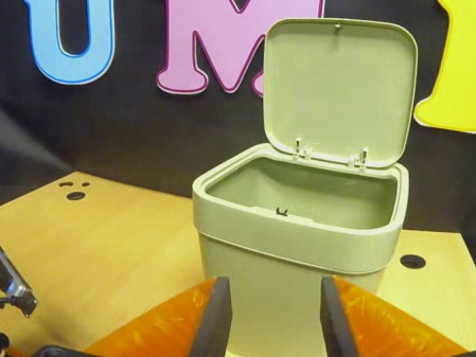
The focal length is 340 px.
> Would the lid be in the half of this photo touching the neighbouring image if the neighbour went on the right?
Yes.
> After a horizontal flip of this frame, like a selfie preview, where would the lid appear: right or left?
Left.
